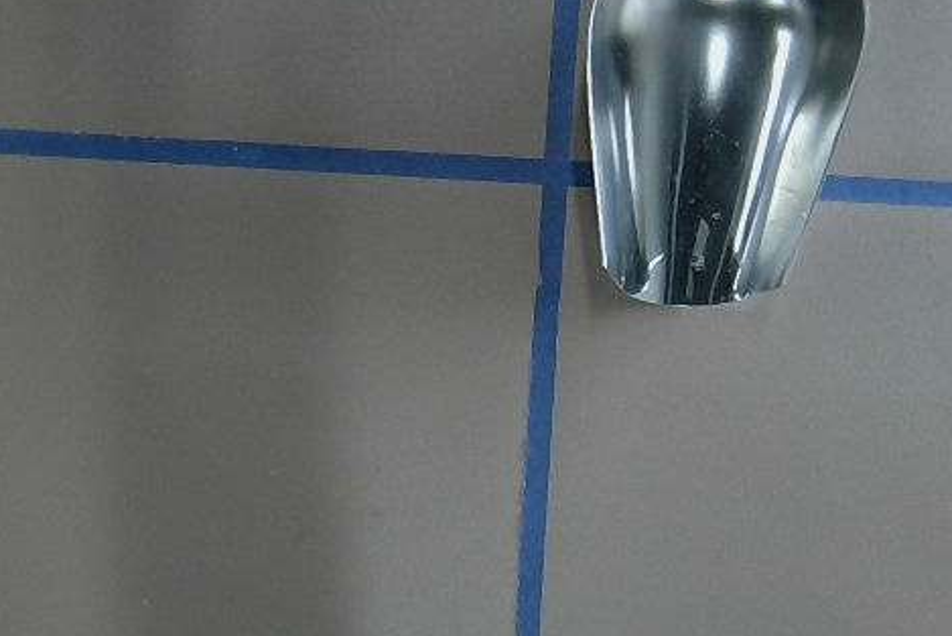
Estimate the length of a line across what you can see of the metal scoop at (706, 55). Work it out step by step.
True span ~ 9.4 cm
Edges: (589, 32), (853, 85)
Apparent span = sqrt((853 - 589)**2 + (85 - 32)**2) = 269 px
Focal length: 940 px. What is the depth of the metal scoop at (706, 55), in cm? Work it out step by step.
Distance = focal length * true span / apparent span = 940 * 9.4 / 269 = 32.8 cm
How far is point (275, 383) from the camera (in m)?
0.369
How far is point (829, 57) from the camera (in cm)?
32.7
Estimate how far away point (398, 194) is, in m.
0.368
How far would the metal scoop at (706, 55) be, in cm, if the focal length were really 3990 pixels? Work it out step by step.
Distance = focal length * true span / apparent span = 3990 * 9.4 / 269 = 139.4 cm
